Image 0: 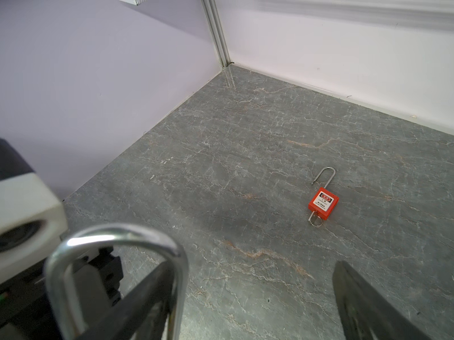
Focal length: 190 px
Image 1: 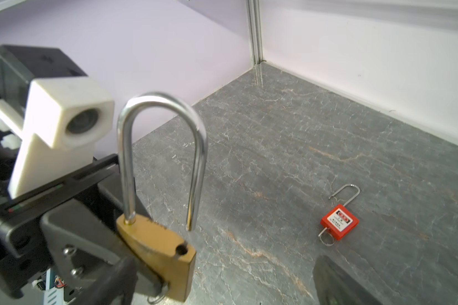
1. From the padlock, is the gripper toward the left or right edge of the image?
left
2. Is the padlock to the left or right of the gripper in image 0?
right
